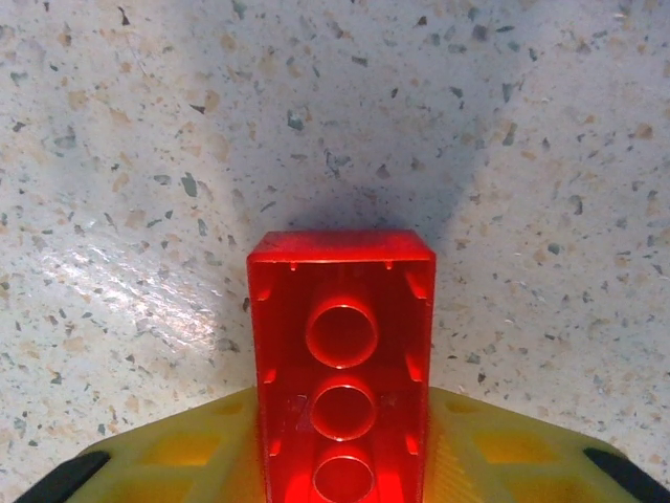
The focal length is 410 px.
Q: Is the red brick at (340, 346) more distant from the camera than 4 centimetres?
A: Yes.
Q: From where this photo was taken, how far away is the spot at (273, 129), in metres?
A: 0.085 metres.
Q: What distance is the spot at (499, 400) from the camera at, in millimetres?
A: 102 millimetres.
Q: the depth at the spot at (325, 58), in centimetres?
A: 8.2 centimetres.
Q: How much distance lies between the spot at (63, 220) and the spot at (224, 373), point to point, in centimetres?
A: 5.1 centimetres.
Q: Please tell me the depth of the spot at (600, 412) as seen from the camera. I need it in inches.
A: 4.0 inches.
